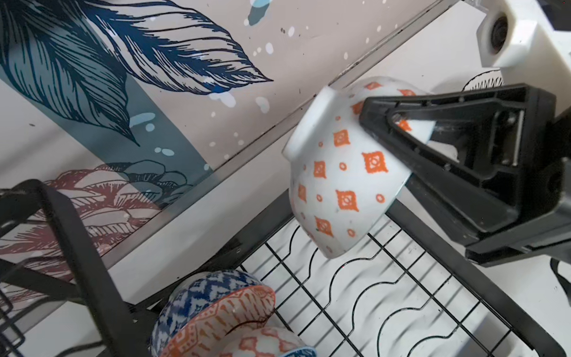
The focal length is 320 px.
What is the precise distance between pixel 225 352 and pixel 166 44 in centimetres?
30.2

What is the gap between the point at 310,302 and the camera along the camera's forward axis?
342mm

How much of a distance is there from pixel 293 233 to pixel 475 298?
0.701ft

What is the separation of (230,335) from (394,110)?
0.223 metres

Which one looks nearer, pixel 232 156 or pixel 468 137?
pixel 468 137

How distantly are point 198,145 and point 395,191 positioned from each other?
37.7cm

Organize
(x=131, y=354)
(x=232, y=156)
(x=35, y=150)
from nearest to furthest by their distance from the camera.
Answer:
(x=131, y=354)
(x=35, y=150)
(x=232, y=156)

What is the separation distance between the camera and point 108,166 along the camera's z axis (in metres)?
0.429

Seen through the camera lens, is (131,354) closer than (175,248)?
Yes

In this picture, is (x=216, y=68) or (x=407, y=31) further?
(x=407, y=31)

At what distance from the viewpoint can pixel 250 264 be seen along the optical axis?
37.9 centimetres

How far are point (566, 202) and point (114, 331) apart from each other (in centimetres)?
17.4

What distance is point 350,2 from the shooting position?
48.0cm

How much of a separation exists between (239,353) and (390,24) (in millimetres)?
532

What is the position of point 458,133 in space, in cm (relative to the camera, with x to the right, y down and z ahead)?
(9.2, -2.3, 15.7)

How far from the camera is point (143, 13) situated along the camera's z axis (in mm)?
357

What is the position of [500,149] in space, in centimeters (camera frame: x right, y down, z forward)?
(9.7, -1.2, 12.9)

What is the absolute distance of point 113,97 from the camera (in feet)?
1.275

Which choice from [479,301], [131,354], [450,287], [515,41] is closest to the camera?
[131,354]

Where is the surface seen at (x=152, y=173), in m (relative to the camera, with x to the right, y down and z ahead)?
(-0.169, -0.005, 0.466)

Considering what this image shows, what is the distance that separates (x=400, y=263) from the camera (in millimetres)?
336

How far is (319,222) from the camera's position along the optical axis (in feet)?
0.559

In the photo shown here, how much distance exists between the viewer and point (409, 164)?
5.50 inches
